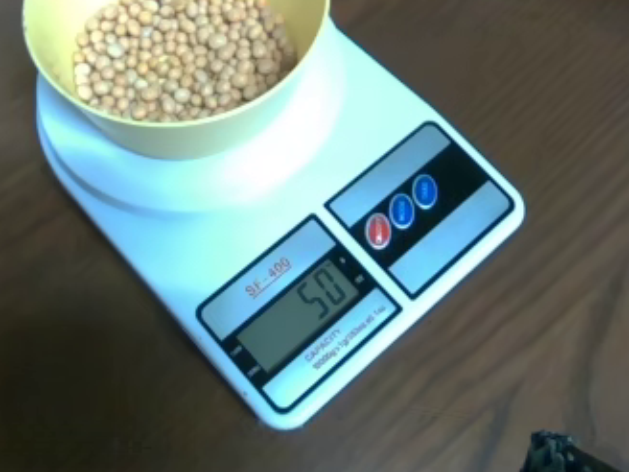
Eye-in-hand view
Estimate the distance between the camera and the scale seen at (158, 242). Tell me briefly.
About 10.1 inches from the camera.

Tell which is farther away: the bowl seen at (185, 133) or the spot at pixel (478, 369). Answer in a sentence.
The more distant is the spot at pixel (478, 369).

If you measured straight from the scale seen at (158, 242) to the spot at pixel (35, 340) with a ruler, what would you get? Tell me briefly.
Roughly 2.8 inches in a straight line.

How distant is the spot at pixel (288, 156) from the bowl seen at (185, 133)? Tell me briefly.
approx 2.1 inches

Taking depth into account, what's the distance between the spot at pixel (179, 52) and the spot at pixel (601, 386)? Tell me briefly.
8.9 inches

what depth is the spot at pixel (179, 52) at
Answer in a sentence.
Its depth is about 10.4 inches.

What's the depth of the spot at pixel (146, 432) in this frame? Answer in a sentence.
It's roughly 9.7 inches from the lens.

